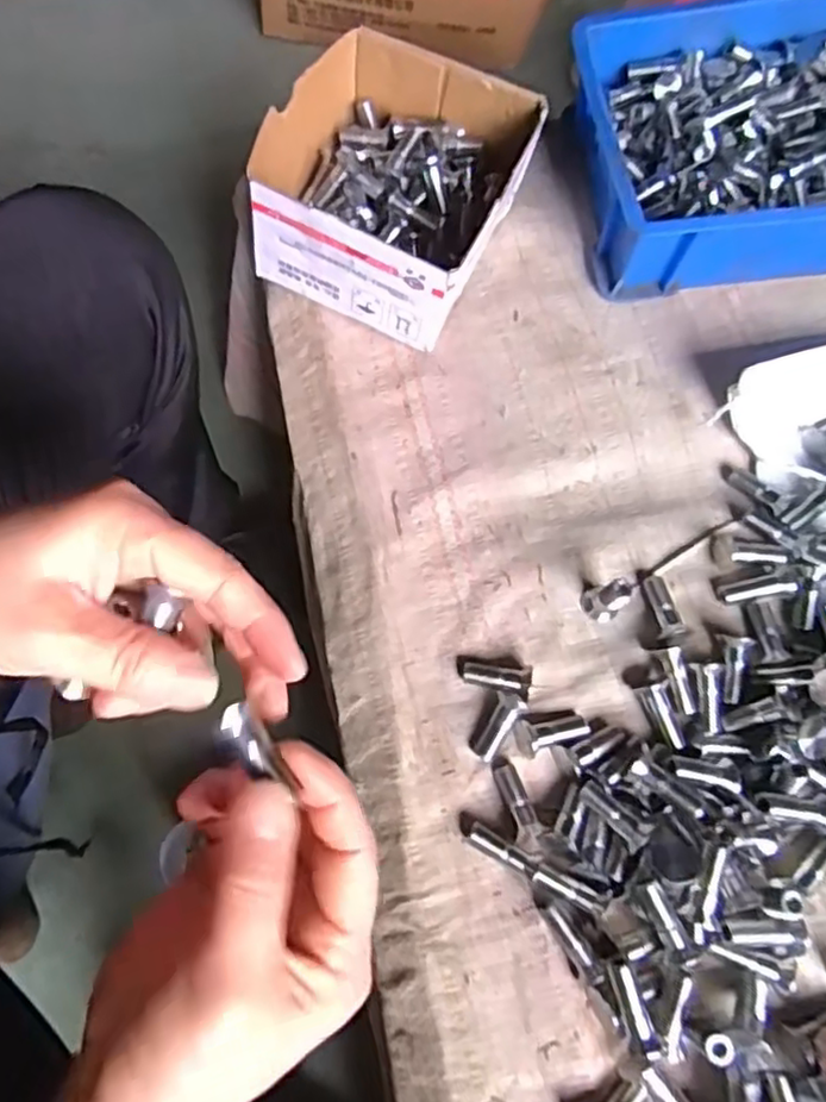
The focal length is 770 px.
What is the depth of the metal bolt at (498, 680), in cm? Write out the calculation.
Edges: (455, 661), (532, 684)
Real span ≈ 4.2 cm
Span in the image = sqrt((532 - 455)^2 + (684 - 661)^2) = 80 px
Depth = focal length * real span / span in the image = 770 * 4.2 / 80 = 40.4 cm
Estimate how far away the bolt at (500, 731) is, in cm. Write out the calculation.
Edges: (517, 696), (477, 758)
Real span ≈ 3.8 cm
Span in the image = sqrt((517 - 477)^2 + (758 - 696)^2) = 74 px
Depth = focal length * real span / span in the image = 770 * 3.8 / 74 = 39.5 cm
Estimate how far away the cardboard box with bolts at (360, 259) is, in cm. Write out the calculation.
Edges: (437, 53), (321, 306)
Real span ≈ 17.5 cm
Span in the image = sqrt((437 - 321)^2 + (306 - 53)^2) = 278 px
Depth = focal length * real span / span in the image = 770 * 17.5 / 278 = 48.5 cm
